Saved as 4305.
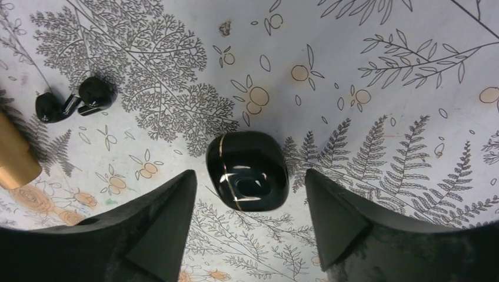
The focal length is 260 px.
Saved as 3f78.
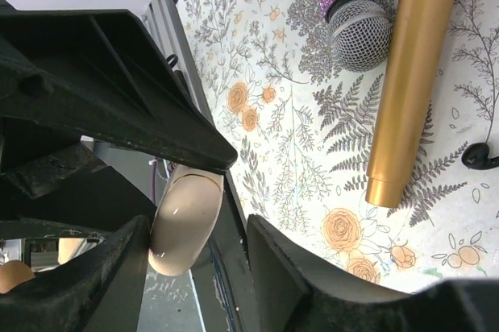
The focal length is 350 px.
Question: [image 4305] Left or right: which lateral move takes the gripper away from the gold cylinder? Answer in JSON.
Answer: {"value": "right"}

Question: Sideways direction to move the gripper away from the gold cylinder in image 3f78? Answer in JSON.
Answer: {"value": "left"}

